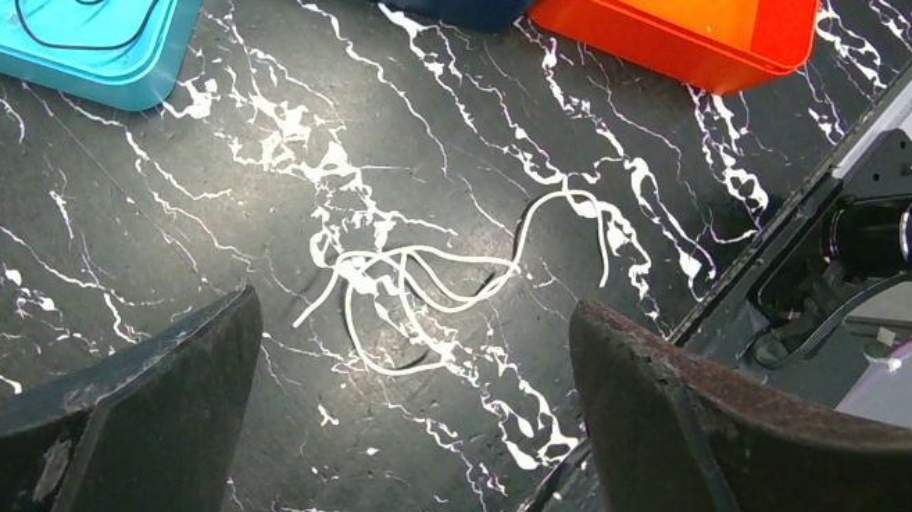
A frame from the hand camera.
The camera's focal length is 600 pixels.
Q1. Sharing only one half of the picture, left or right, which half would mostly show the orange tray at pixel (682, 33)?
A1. Right

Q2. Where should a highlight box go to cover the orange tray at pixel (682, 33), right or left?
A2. Right

